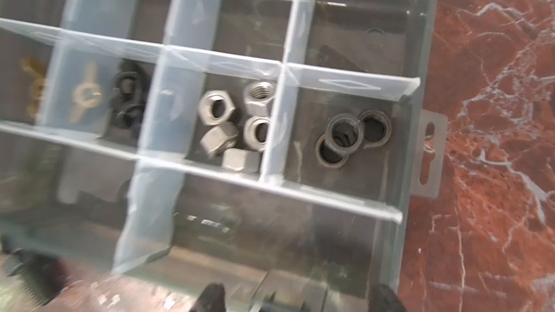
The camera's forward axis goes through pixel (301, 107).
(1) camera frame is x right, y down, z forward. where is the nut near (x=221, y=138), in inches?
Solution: [-1.9, 0.5, 8.3]
